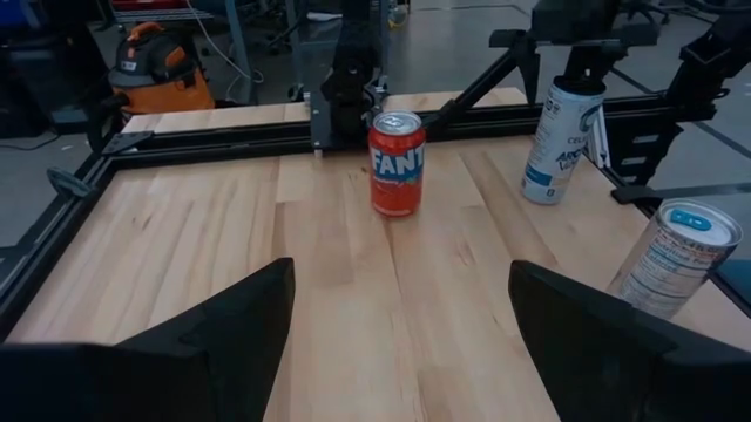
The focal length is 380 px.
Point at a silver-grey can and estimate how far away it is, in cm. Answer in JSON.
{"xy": [692, 236], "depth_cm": 27.3}
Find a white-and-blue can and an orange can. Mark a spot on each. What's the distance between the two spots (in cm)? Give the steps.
White-and-blue can: pixel (572, 104), depth: about 40.9 cm
Orange can: pixel (397, 130), depth: about 41.4 cm
Gap in the image plane: about 19.1 cm
Depth gap = 41.4 - 40.9 = 0.5 cm
Total distance = sqrt(gap in the image plane^2 + depth gap^2) = sqrt(19.1^2 + 0.5^2) = 19.1 cm
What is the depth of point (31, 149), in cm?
231.2
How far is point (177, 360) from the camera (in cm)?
4.9
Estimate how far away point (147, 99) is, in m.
1.98
